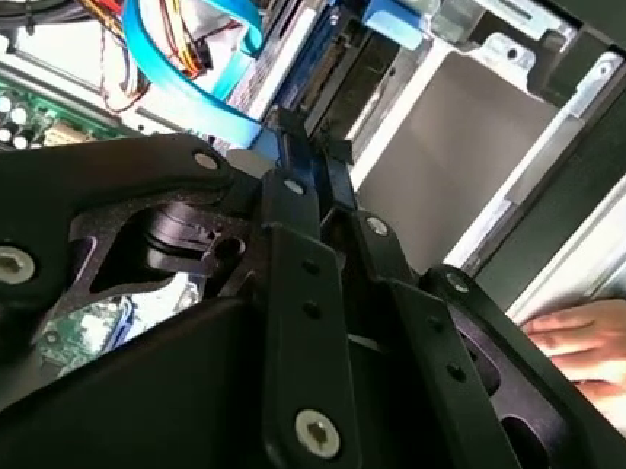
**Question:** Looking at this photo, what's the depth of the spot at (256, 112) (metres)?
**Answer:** 0.18

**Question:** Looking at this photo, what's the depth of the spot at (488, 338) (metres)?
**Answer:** 0.11

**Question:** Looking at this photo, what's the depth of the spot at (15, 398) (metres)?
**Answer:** 0.07

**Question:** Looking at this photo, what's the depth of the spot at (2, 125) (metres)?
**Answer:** 0.30

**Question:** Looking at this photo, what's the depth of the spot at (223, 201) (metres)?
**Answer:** 0.11

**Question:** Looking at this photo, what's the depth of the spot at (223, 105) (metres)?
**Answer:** 0.16

